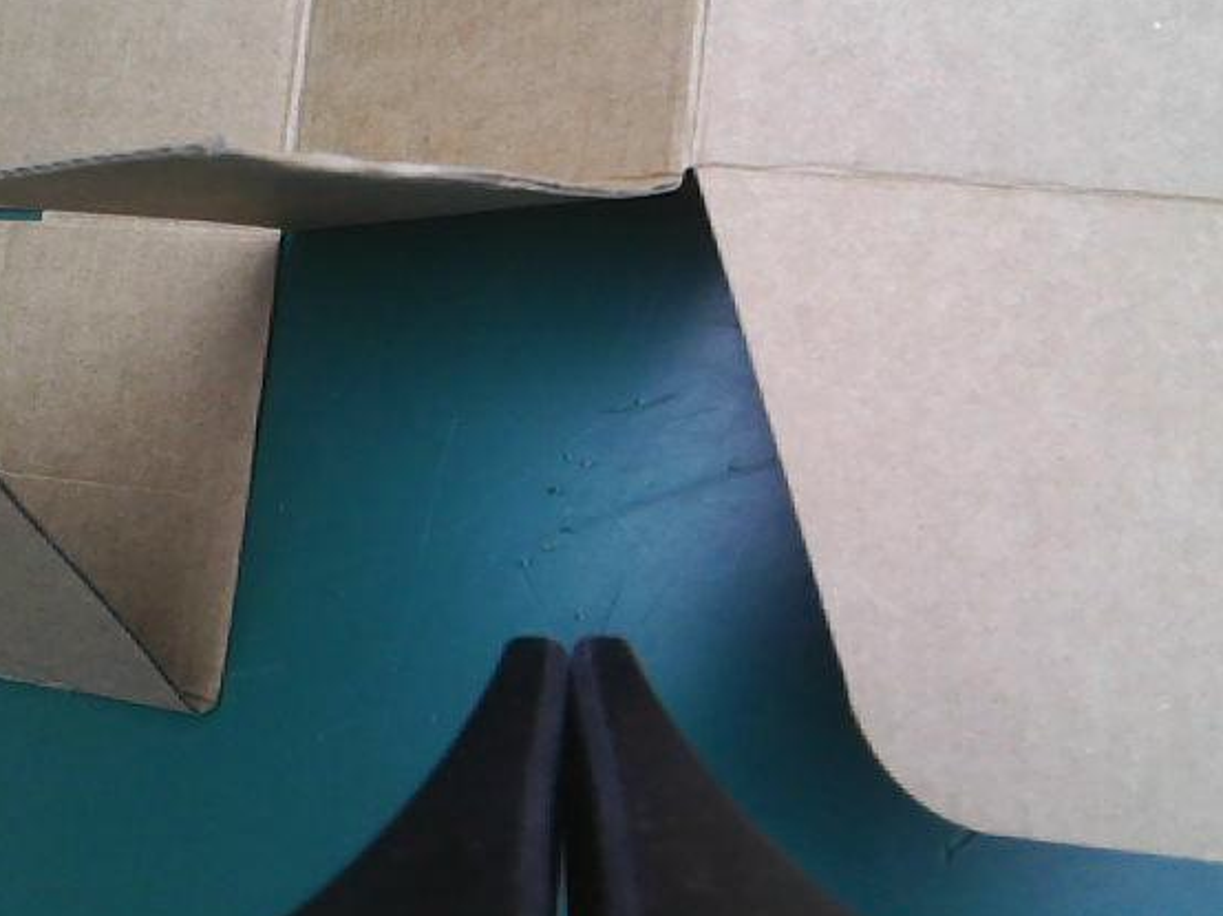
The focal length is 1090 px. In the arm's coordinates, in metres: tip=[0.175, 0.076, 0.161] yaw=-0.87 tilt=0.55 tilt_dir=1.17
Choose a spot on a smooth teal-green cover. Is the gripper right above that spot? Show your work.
Smooth teal-green cover: at (515, 427)
Spot straight below the gripper: (690, 652)
Gap right in the image ~ -0.038 m
Gap up in the image ~ 0.046 m
Image right, in the arm's axes = (cos(yaw), sin(yaw)) = (cos(-0.87), sin(-0.87)) = (0.645, -0.764)
Image up, in the arm's axes = (-sin(yaw), cos(yaw)) = (0.764, 0.645)
Move = gap right * image right + gap up * image up = -0.038 * (0.645, -0.764) + 0.046 * (0.764, 0.645) = (0.011, 0.059) m
New position = tip + move = (0.175, 0.076) + (0.011, 0.059) = (0.186, 0.135) m
Length of the move = sqrt(0.011**2 + 0.059**2) = 0.060 m
Lined up (within 0.02 m)? 0.060 >= 0.02, so no
